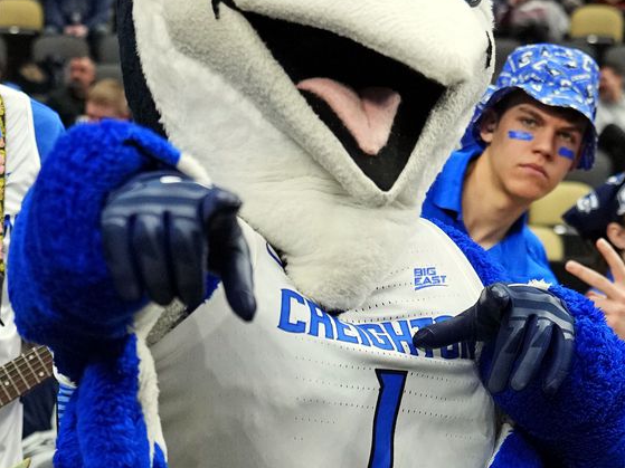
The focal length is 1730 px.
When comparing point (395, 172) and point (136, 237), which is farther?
point (395, 172)

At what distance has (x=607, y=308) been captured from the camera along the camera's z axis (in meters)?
3.85

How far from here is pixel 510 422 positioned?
6.29ft

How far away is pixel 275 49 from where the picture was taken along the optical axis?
1785 millimetres

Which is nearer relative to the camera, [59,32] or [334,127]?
[334,127]

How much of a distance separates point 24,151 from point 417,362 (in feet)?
4.27

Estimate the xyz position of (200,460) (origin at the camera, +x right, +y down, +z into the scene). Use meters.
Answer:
(-0.11, 0.23, 1.76)

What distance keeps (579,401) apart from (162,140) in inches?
22.2

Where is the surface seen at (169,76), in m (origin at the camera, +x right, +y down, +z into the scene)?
(-0.15, -0.17, 1.82)

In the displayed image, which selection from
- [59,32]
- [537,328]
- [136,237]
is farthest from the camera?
[59,32]

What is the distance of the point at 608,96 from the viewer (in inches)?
399

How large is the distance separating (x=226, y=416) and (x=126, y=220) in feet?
1.24

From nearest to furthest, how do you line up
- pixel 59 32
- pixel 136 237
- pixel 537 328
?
pixel 136 237, pixel 537 328, pixel 59 32

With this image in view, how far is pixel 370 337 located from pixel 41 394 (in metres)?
2.69

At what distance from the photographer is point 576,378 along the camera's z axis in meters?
1.80

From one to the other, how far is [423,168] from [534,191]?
5.32 ft

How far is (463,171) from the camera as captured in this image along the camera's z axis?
3.52 m

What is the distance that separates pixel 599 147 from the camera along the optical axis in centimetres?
918

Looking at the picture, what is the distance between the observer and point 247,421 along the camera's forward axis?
174cm

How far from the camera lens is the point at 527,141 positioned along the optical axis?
341 cm

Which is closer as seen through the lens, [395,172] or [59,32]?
[395,172]

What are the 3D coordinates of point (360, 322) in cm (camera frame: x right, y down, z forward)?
(5, 9, 180)

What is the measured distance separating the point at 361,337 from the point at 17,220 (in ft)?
1.24
